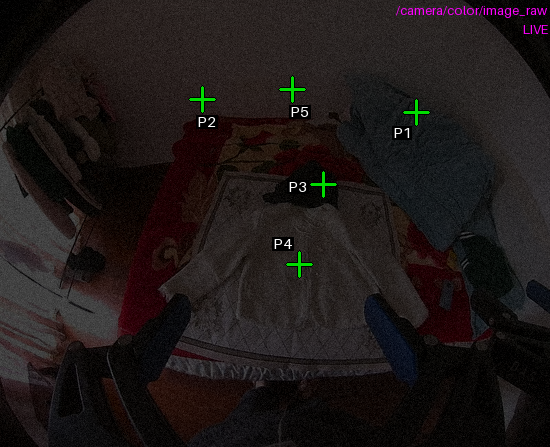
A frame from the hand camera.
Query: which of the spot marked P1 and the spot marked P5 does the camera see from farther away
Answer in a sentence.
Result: Measured from the camera, the farther of the spot marked P1 and the spot marked P5 is the spot marked P5.
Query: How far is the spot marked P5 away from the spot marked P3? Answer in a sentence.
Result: The spot marked P3 lies at a distance from the spot marked P5 of about 69.6 cm.
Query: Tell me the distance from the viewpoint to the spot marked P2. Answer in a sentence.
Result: The depth of the spot marked P2 is 110.8 cm.
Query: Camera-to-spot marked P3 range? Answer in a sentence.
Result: The camera depth at the spot marked P3 is 86.3 cm.
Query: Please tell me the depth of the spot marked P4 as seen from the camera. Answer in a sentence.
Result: The spot marked P4 is at a depth of 73.4 cm.
